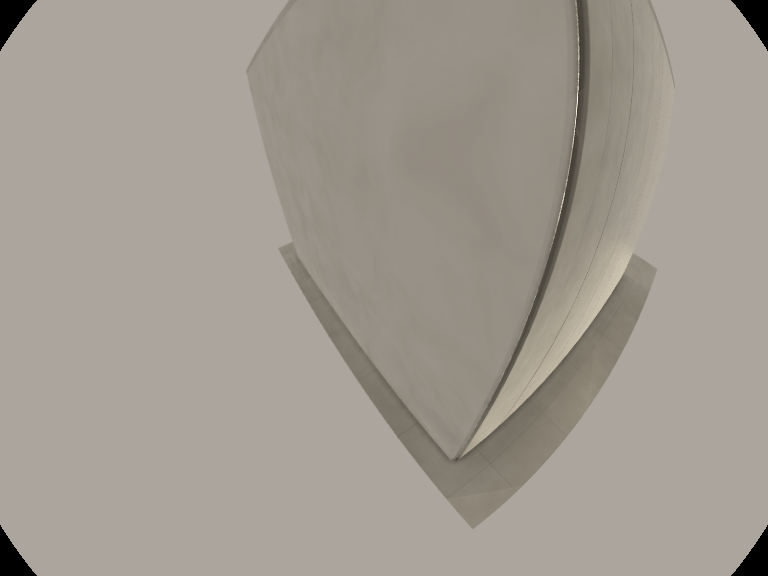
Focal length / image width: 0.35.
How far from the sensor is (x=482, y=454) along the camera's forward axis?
160.7cm

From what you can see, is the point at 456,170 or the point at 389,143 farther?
the point at 389,143

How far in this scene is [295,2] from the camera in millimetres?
666

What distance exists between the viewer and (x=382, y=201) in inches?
35.67

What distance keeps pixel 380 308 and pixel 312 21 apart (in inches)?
55.39

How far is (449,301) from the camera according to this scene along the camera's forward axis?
819 mm

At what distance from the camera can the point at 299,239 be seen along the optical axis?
9.634 feet

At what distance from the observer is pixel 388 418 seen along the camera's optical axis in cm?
192.6

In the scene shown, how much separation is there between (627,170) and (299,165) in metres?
1.785

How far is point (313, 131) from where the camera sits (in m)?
1.161

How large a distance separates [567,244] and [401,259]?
1.965ft

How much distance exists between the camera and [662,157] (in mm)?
1432

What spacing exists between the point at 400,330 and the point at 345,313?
1.146 m

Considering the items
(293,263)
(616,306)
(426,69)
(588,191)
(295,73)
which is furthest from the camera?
(293,263)

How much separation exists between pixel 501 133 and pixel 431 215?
0.327m

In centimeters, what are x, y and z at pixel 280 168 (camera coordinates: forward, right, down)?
(227.0, -97.6, -112.7)

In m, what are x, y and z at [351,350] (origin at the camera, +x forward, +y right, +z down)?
(2.453, -0.300, 0.577)

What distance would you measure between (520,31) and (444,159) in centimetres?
33.9

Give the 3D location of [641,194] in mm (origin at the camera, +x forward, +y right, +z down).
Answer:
(1024, 1524, -553)

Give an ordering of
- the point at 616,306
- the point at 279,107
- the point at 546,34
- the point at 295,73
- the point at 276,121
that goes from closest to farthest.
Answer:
the point at 546,34 → the point at 295,73 → the point at 279,107 → the point at 276,121 → the point at 616,306

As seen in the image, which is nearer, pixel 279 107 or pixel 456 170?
pixel 456 170

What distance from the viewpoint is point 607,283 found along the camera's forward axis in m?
1.523

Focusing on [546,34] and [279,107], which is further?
[279,107]
